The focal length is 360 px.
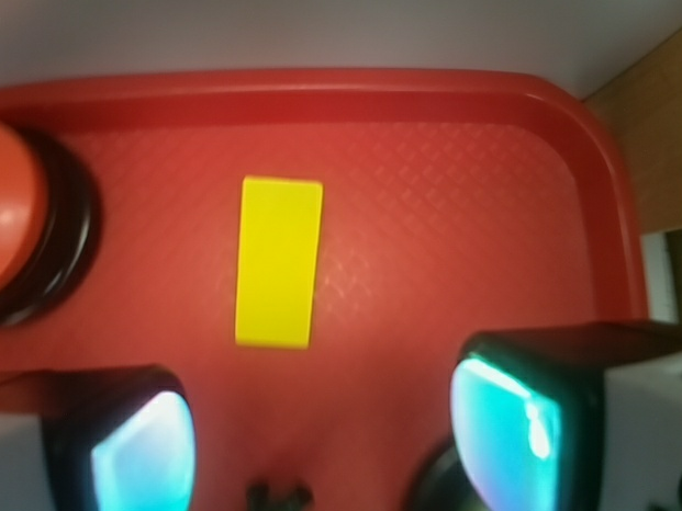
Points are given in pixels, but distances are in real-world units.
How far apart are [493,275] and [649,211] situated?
2.97 inches

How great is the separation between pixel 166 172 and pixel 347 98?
86 mm

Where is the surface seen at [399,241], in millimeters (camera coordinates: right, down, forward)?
(26, -6, 162)

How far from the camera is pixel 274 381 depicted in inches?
5.82

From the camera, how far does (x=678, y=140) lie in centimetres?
13.7

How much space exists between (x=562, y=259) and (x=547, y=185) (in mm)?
36

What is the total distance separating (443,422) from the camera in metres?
0.154

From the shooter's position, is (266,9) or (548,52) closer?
(266,9)

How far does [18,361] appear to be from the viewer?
136mm

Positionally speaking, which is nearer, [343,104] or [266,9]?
[266,9]

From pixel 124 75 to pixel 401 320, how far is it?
0.159 meters

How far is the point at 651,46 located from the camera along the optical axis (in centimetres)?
13.9

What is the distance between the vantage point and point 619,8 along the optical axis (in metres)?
0.125

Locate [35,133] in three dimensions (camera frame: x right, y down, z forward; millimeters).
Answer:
(-131, -53, 141)

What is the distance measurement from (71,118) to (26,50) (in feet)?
0.104

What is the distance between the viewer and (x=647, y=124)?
0.150 metres

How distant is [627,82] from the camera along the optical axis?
0.157 meters

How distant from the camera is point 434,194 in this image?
0.548 ft

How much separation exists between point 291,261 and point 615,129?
165mm

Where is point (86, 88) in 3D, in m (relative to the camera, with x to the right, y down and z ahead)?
(-0.108, -0.072, 0.142)

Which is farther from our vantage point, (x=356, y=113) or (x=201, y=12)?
(x=356, y=113)
